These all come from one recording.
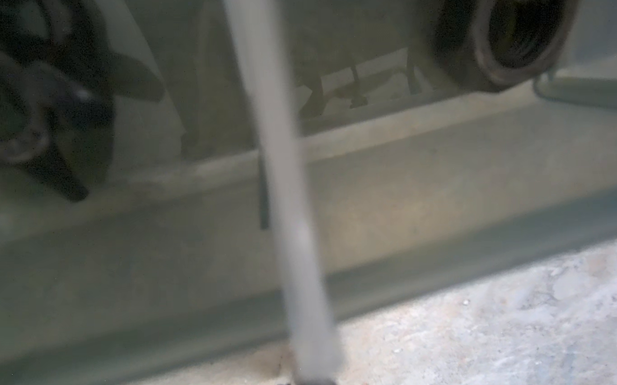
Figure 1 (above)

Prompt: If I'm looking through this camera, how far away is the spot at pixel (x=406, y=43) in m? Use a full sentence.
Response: The spot at pixel (x=406, y=43) appears at a camera distance of 0.066m.

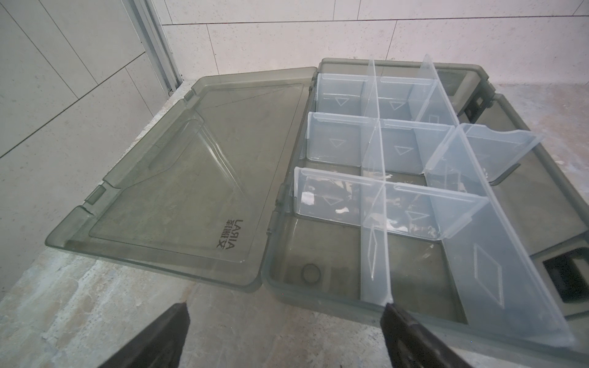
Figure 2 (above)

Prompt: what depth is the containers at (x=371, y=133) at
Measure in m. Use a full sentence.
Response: The containers at (x=371, y=133) have a depth from the camera of 0.183m.

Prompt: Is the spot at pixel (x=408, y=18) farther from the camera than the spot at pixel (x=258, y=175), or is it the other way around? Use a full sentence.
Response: Of the two, the spot at pixel (x=408, y=18) and the spot at pixel (x=258, y=175), the farther is the spot at pixel (x=408, y=18).

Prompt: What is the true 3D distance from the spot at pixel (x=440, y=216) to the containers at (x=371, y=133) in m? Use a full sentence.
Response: Going straight from the spot at pixel (x=440, y=216) to the containers at (x=371, y=133) covers 0.083m.

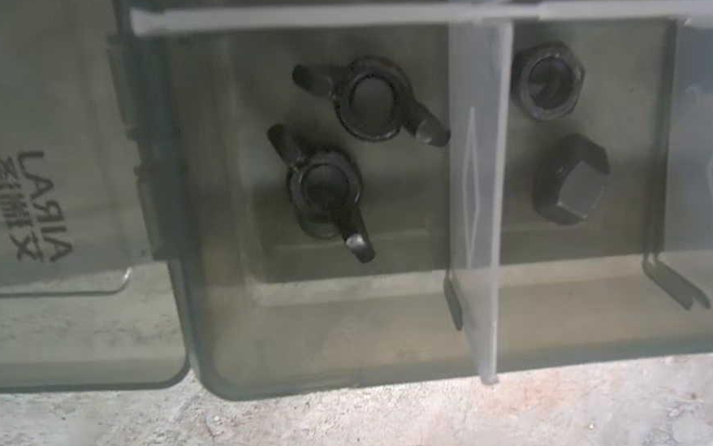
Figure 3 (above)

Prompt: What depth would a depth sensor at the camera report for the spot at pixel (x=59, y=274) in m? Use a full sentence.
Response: From the viewpoint of this photo, the spot at pixel (x=59, y=274) is 0.149m away.

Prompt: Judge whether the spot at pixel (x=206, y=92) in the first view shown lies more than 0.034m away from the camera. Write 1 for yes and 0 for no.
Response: 1

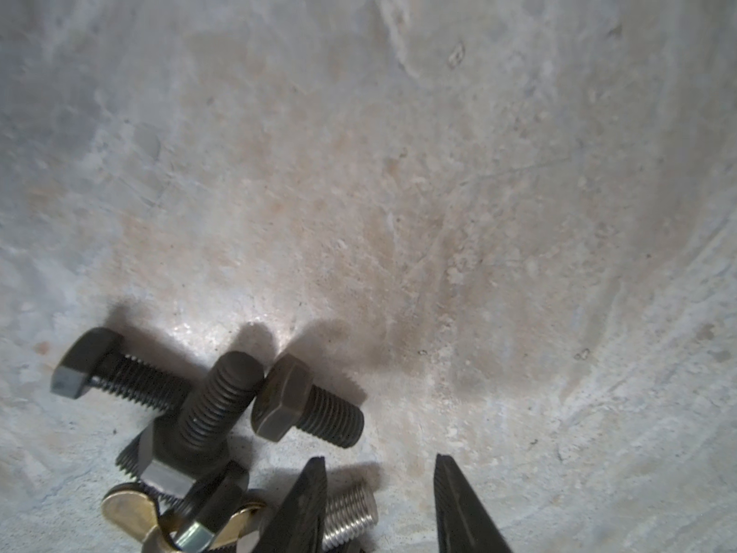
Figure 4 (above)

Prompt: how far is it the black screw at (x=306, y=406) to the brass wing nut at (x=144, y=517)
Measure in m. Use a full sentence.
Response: The distance of the black screw at (x=306, y=406) from the brass wing nut at (x=144, y=517) is about 0.078m.

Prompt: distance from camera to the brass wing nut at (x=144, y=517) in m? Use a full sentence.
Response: The image puts the brass wing nut at (x=144, y=517) at a depth of 0.109m.

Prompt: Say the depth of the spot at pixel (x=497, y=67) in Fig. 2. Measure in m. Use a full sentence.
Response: The distance between the camera and the spot at pixel (x=497, y=67) in Fig. 2 comes out to 0.344m.

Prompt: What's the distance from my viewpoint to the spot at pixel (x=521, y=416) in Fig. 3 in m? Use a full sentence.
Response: The range from the camera to the spot at pixel (x=521, y=416) in Fig. 3 is 0.186m.

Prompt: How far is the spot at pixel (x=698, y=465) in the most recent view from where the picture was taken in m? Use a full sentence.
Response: The spot at pixel (x=698, y=465) in the most recent view sits 0.119m from the camera.

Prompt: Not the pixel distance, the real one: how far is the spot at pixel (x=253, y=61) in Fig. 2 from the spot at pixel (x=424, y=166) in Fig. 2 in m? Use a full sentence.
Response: The estimated distance from the spot at pixel (x=424, y=166) in Fig. 2 to the spot at pixel (x=253, y=61) in Fig. 2 is 0.330m.

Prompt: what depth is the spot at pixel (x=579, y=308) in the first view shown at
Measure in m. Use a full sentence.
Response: In camera coordinates, the spot at pixel (x=579, y=308) in the first view shown has a depth of 0.109m.

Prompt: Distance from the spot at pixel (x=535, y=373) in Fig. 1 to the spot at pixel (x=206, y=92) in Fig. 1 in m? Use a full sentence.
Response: The estimated distance from the spot at pixel (x=535, y=373) in Fig. 1 to the spot at pixel (x=206, y=92) in Fig. 1 is 0.156m.

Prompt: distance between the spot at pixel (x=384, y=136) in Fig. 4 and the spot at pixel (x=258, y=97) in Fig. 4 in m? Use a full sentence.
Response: Between the spot at pixel (x=384, y=136) in Fig. 4 and the spot at pixel (x=258, y=97) in Fig. 4, the distance is 0.032m.

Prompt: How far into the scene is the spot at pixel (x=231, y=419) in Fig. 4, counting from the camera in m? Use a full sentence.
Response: The z-distance from the camera to the spot at pixel (x=231, y=419) in Fig. 4 is 0.097m.

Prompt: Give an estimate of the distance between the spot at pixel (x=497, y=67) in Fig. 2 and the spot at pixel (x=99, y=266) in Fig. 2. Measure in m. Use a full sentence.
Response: The spot at pixel (x=99, y=266) in Fig. 2 lies at a distance from the spot at pixel (x=497, y=67) in Fig. 2 of about 0.601m.

